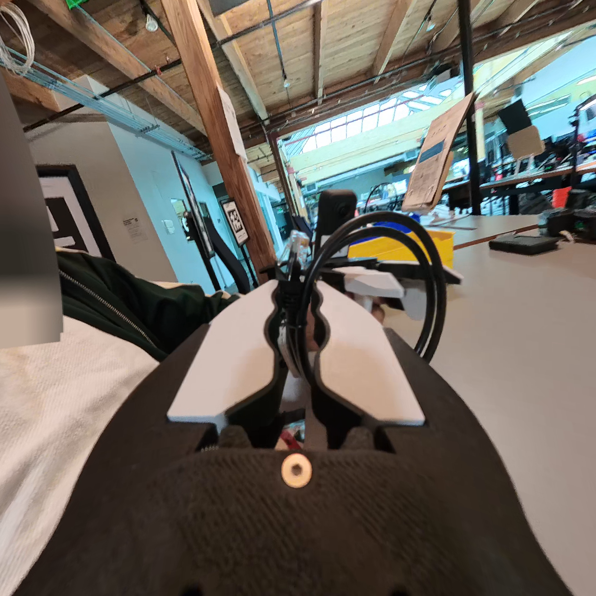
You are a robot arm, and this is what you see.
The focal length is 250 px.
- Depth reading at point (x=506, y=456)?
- ~190 millimeters
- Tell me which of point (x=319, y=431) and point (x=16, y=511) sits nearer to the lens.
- point (x=16, y=511)
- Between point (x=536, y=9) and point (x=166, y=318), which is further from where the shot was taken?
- point (x=536, y=9)
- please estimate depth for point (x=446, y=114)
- ~1166 millimeters
